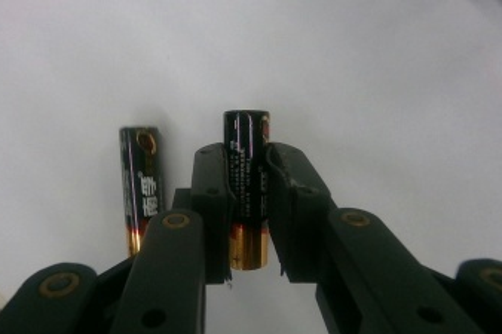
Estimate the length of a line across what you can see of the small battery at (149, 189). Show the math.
True size ≈ 1.3 cm
Edges: (124, 191), (163, 188)
Size in pixels = √((163 − 124)² + (191 − 188)²) = 39 px
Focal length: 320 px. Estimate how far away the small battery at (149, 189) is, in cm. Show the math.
Depth = focal length × true size / size in pixels = 320 × 1.3 / 39 = 10.7 cm
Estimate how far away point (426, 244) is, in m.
0.116
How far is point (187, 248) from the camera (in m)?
0.065
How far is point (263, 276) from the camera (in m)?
0.125
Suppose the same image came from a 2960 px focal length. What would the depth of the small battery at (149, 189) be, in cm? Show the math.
Depth = focal length × true size / size in pixels = 2960 × 1.3 / 39 = 98.7 cm
